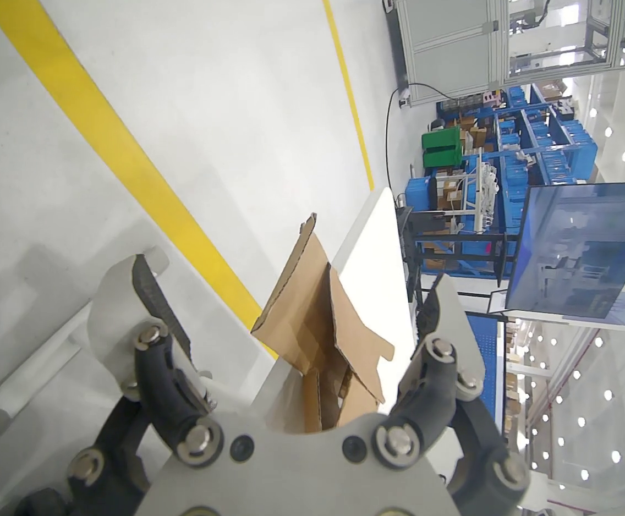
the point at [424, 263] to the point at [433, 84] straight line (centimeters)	199
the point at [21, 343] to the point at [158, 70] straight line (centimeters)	71
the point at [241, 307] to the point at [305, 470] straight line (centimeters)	95
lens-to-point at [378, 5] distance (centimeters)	211
